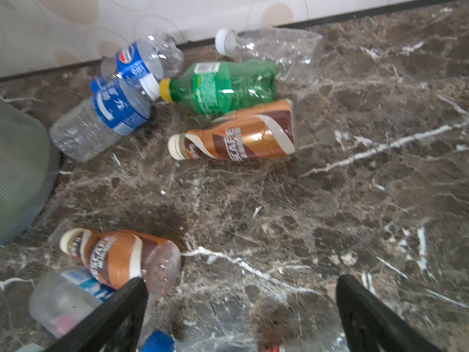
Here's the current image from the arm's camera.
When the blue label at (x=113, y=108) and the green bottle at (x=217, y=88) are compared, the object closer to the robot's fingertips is the green bottle.
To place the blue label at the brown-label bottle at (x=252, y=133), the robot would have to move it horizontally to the right in the image.
